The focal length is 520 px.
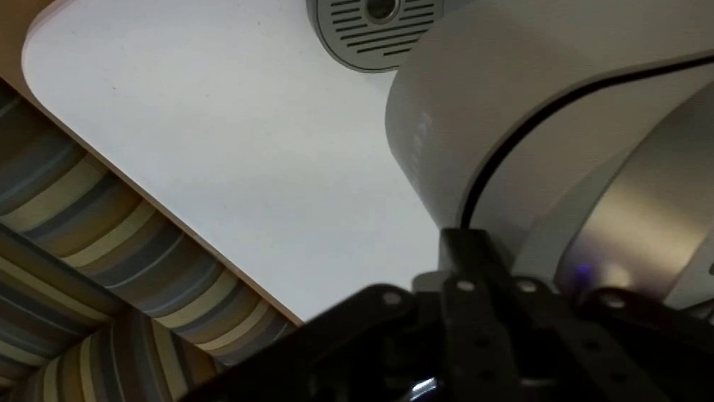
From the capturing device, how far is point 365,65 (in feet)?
1.449

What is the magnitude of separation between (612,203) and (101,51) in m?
0.387

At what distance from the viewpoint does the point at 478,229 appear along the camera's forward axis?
0.168 m

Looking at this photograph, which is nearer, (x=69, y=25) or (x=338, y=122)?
(x=69, y=25)

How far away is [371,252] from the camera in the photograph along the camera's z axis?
1.983 feet

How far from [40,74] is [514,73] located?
373 millimetres

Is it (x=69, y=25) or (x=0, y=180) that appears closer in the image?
(x=69, y=25)

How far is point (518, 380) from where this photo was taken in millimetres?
86

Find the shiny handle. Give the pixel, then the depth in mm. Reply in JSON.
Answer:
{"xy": [639, 223], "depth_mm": 139}

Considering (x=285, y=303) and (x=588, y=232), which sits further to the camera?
(x=285, y=303)

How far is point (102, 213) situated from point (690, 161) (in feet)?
1.748

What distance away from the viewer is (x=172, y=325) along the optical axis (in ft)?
2.187

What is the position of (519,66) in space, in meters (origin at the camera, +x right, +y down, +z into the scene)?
(0.056, -0.046, 0.178)

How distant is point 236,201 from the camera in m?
0.514

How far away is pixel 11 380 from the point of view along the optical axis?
917mm

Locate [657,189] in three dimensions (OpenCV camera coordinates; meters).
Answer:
(0.082, -0.003, 0.140)

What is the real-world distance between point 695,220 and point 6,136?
1.734ft

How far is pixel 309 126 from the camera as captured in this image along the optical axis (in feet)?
1.589
